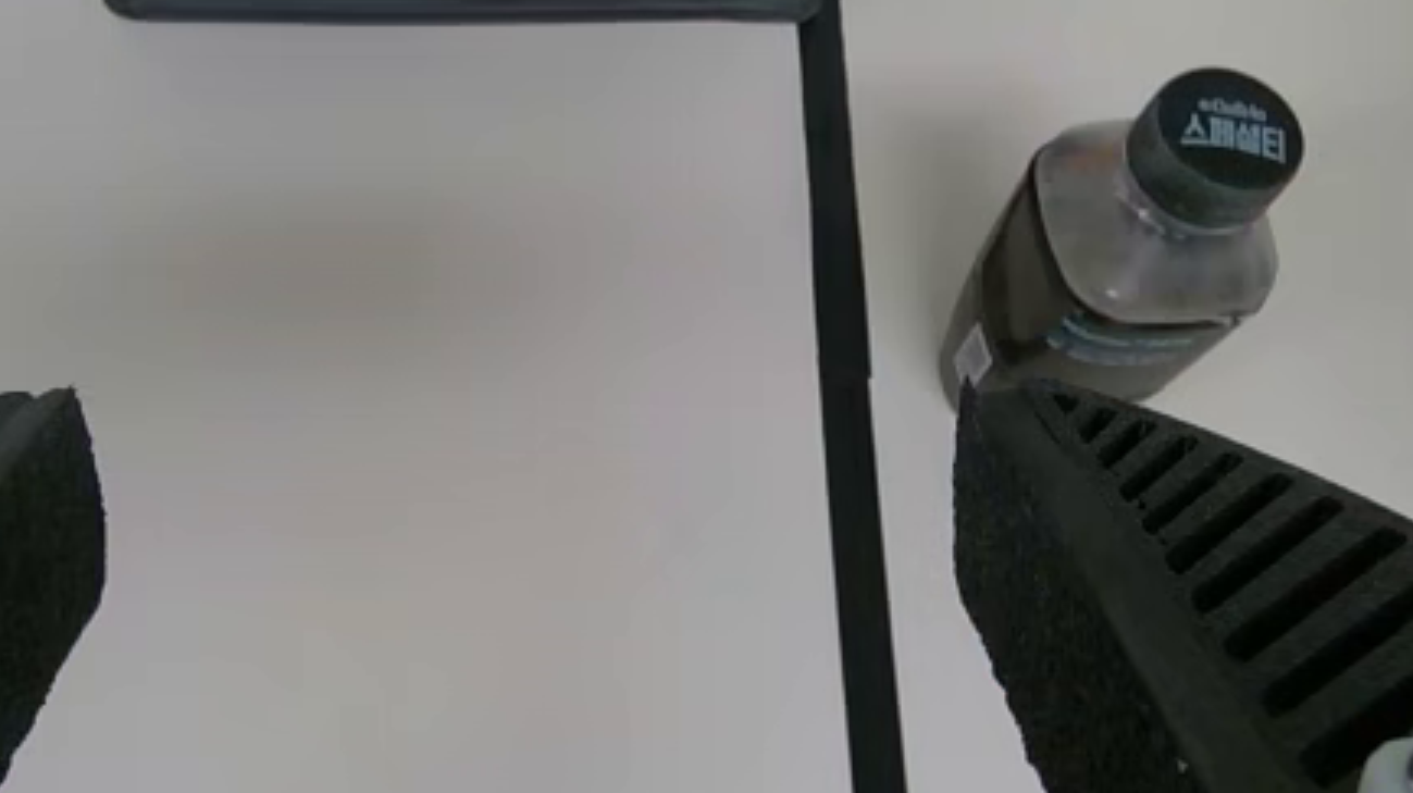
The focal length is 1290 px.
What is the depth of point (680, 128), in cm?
51.4
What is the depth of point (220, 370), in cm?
46.2
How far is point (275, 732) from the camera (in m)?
0.411
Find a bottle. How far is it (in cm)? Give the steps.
Position in the image: (1114, 252)
Edge pixels: (1012, 196), (1248, 315)
Apparent span = sqrt((1248 - 1012)^2 + (315 - 196)^2) = 264 px
True span: about 7.3 cm
Distance from the camera = focal length * true span / apparent span = 1290 * 7.3 / 264 = 35.7 cm
